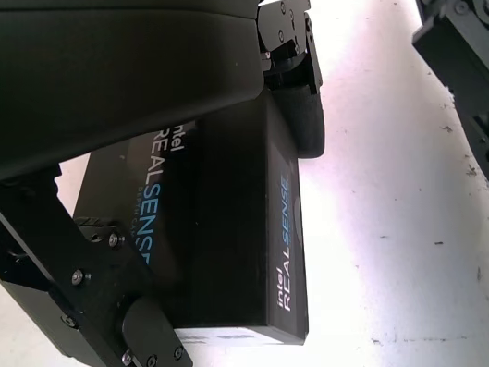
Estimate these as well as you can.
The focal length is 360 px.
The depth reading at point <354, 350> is 0.175 m.
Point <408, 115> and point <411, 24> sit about 0.087 m from each other.
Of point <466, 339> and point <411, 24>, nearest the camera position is point <466, 339>.
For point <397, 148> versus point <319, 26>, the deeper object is point <319, 26>.
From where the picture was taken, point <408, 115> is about 0.234 m away.
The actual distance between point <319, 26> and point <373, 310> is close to 0.210 m.
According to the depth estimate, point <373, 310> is 0.183 m from the camera.
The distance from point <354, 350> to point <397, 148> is 0.119 m.
